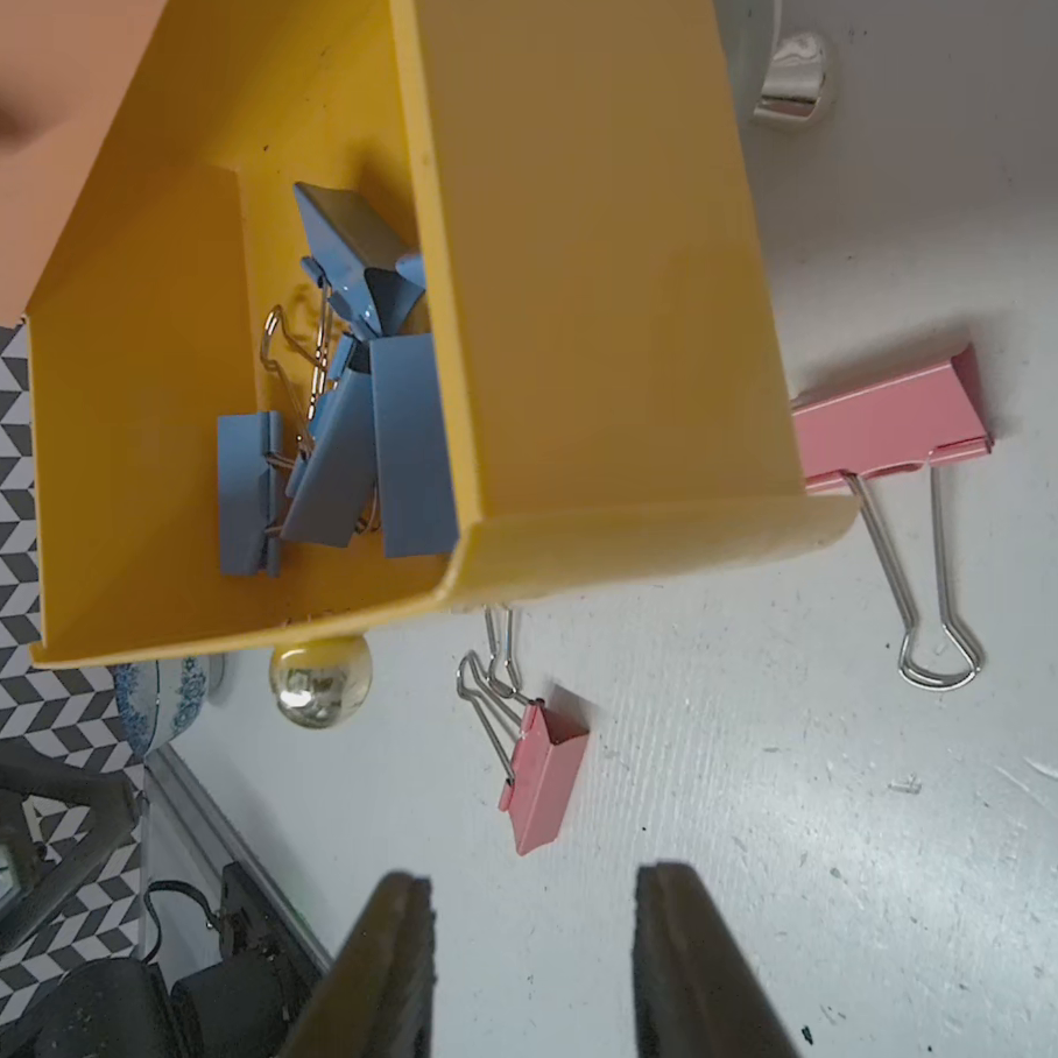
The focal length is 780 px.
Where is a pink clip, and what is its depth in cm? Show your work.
Location: (903, 424)
Edge pixels: (881, 381), (902, 470)
Size in the image = sqrt((902 - 881)^2 + (470 - 381)^2) = 91 px
True size: about 2.3 cm
Distance from the camera = focal length * true size / size in the image = 780 * 2.3 / 91 = 19.7 cm
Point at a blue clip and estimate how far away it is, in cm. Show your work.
Location: (359, 259)
Edge pixels: (320, 283), (384, 221)
Size in the image = sqrt((384 - 320)^2 + (283 - 221)^2) = 89 px
True size: about 2.4 cm
Distance from the camera = focal length * true size / size in the image = 780 * 2.4 / 89 = 21.0 cm
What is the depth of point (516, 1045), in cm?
31.6
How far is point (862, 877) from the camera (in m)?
0.21
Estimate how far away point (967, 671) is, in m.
0.19
